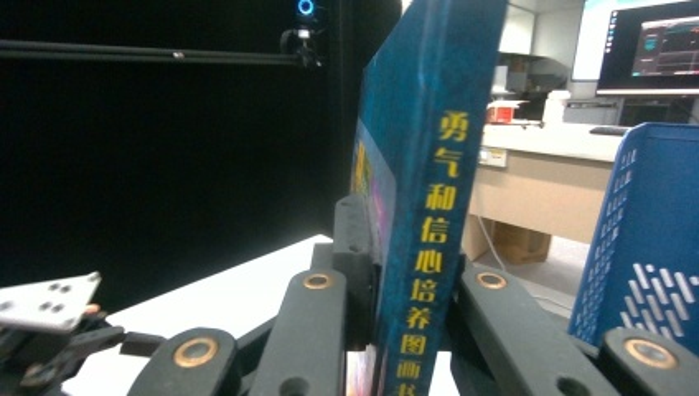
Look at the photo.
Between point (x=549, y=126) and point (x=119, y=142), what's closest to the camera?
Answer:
point (x=119, y=142)
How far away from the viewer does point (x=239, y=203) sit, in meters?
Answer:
1.413
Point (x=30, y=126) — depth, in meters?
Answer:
0.926
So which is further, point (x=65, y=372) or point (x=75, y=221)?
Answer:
point (x=75, y=221)
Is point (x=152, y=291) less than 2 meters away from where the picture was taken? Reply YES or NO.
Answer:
YES
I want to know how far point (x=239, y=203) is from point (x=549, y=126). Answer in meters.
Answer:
1.445
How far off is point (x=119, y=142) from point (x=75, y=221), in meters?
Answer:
0.261
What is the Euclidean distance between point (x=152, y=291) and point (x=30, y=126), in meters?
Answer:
0.611
